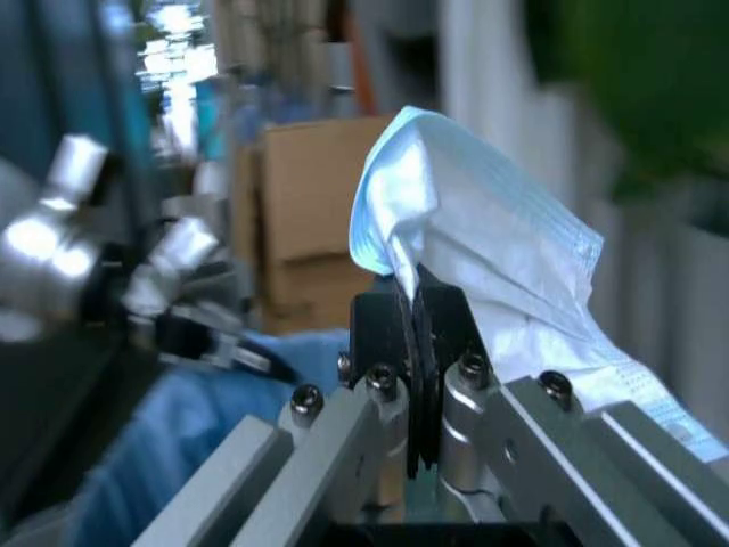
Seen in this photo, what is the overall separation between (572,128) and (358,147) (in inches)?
13.47

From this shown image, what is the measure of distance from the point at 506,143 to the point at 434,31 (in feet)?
1.566

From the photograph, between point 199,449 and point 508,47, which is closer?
point 199,449

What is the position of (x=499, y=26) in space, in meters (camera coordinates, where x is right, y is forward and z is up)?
(0.190, 0.506, 0.257)

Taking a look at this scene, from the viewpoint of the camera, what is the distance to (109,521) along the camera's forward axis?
254mm

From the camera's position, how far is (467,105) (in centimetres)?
58.1

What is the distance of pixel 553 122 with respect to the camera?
1.599 ft

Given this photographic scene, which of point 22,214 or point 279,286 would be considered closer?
point 22,214

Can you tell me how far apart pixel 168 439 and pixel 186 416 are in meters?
0.020

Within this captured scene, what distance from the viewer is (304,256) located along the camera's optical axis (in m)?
0.650

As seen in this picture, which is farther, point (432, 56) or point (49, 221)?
point (432, 56)

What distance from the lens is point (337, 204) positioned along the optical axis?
0.663 m

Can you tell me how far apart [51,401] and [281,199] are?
2.162ft

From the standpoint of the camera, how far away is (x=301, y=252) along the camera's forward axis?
648 millimetres

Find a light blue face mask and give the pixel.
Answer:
(478, 244)

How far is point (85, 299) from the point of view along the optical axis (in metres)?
0.323

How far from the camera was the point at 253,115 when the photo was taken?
1.041 m

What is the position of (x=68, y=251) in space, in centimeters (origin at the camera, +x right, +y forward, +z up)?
(-25.6, 32.0, 1.7)
